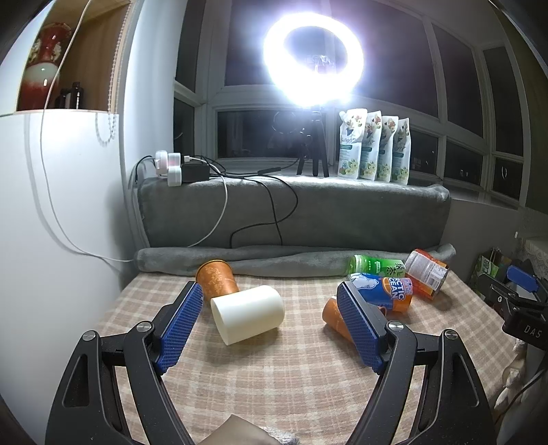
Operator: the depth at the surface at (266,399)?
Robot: ~19.5 centimeters
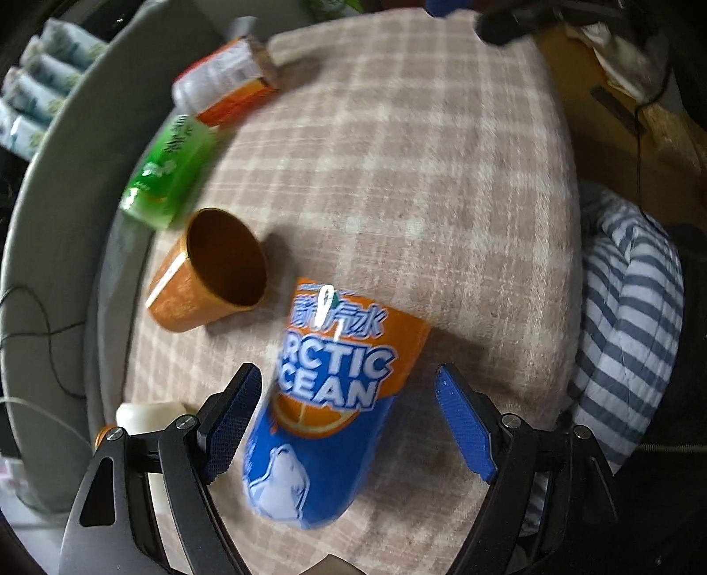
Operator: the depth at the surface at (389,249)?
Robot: ~16.1 centimeters
